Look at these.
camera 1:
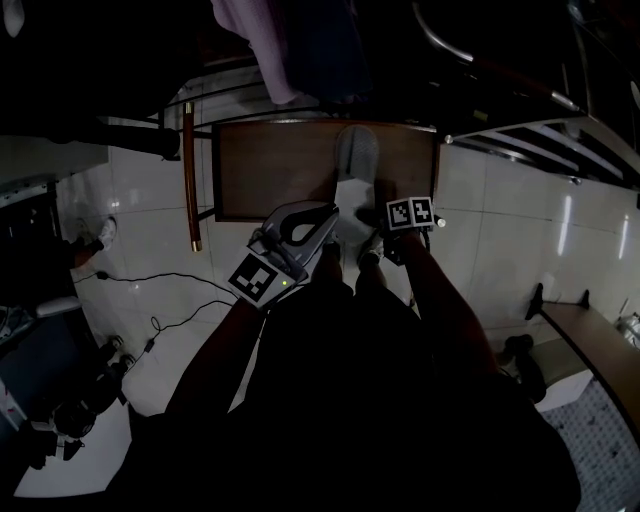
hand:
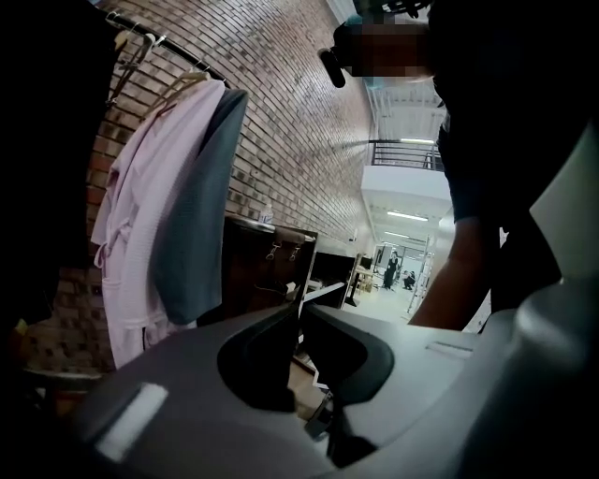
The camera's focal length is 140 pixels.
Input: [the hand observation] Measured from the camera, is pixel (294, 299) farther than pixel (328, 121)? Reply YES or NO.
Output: NO
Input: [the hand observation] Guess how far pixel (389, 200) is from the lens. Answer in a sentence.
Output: The camera is 3.09 m from pixel (389, 200).
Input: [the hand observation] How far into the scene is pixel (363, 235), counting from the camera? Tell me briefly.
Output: 4.30 m.
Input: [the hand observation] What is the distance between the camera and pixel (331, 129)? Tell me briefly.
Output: Approximately 1.41 m.
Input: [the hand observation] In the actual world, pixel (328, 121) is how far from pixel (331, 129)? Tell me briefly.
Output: 0.11 m
